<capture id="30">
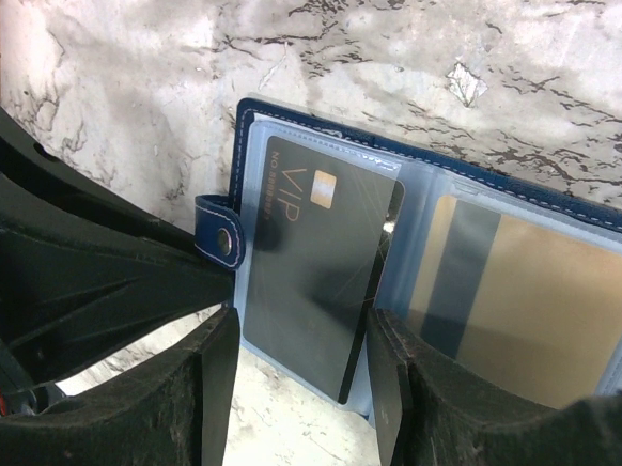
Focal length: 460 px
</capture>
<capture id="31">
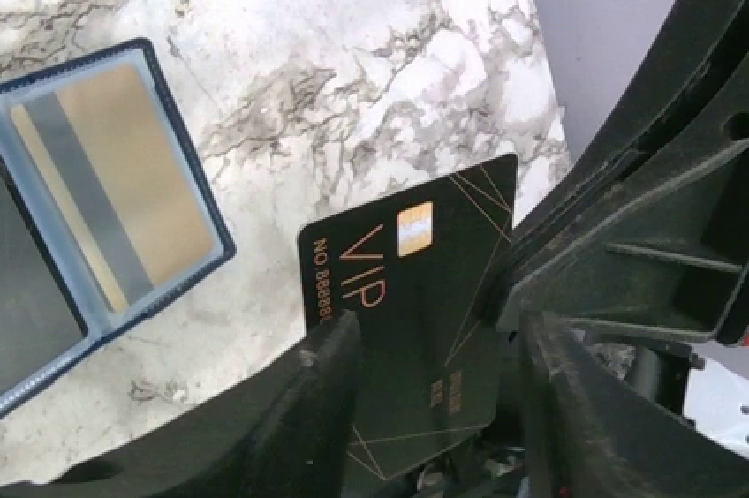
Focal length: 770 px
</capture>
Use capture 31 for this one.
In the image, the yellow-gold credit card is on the left.
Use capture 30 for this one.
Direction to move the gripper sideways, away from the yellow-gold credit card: left.
